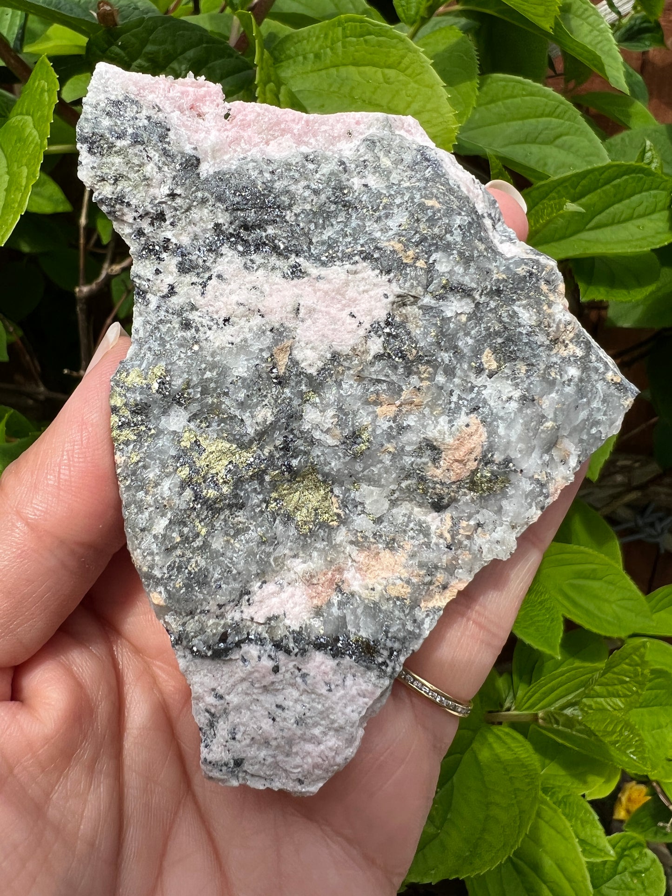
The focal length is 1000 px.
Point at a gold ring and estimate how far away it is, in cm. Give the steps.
Position in the image: (434, 693)
Opposite edges: (399, 673), (468, 714)
Size in pixels = √((468 - 399)² + (714 - 673)²) = 80 px
Actual size ≈ 1.5 cm
Depth = focal length × actual size / size in pixels = 1000 × 1.5 / 80 = 18.8 cm
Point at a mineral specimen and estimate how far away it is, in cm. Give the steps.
Position in the image: (320, 403)
Opposite edges: (298, 113), (347, 758)
Size in pixels = √((347 - 298)² + (758 - 113)²) = 647 px
Actual size ≈ 10.8 cm
Depth = focal length × actual size / size in pixels = 1000 × 10.8 / 647 = 16.7 cm
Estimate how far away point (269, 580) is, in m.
0.166
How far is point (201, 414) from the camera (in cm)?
16.6
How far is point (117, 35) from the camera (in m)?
0.184
